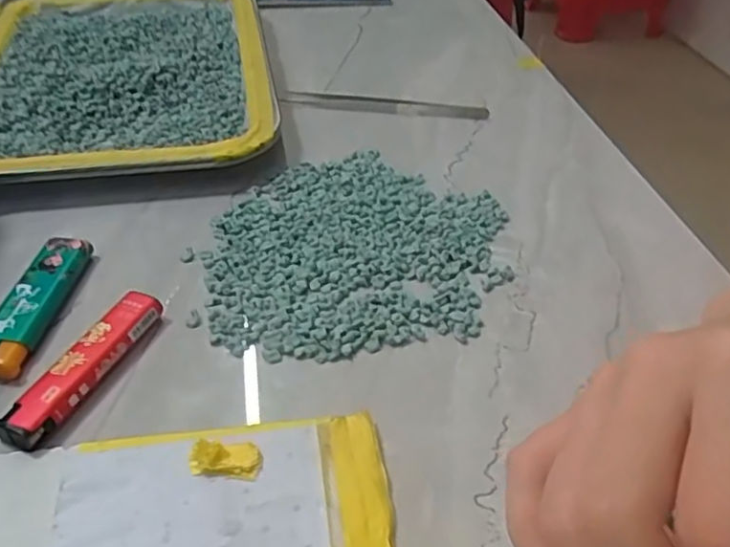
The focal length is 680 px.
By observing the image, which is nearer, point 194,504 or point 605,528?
point 605,528

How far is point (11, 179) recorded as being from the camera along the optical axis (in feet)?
1.12

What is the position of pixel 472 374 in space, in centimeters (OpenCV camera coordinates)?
(4.3, 4.1, 28.1)

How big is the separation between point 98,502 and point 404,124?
0.29 m

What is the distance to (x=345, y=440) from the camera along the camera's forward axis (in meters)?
0.25

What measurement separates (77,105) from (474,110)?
252 millimetres

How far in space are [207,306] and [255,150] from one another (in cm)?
10.7

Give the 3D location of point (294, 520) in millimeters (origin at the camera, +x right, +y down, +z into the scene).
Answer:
(-23, 81, 224)

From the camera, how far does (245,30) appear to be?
47.7 centimetres

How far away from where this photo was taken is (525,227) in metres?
0.36

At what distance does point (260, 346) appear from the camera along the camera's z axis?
283 mm

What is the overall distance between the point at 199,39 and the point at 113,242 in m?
0.20

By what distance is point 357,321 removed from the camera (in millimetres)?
295

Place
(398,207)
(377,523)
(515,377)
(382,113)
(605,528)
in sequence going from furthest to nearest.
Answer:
1. (382,113)
2. (398,207)
3. (515,377)
4. (377,523)
5. (605,528)

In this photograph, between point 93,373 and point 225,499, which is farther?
point 93,373

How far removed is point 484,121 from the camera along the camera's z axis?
17.30 inches

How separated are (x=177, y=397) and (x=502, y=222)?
0.19 metres

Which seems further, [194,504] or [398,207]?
[398,207]

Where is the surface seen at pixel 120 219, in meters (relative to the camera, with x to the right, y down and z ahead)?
(-0.128, -0.028, 0.349)

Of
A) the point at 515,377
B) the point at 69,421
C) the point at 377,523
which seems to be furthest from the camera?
the point at 515,377

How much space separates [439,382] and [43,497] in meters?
0.15

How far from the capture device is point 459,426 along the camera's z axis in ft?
0.85

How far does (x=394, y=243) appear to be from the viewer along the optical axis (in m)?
0.34
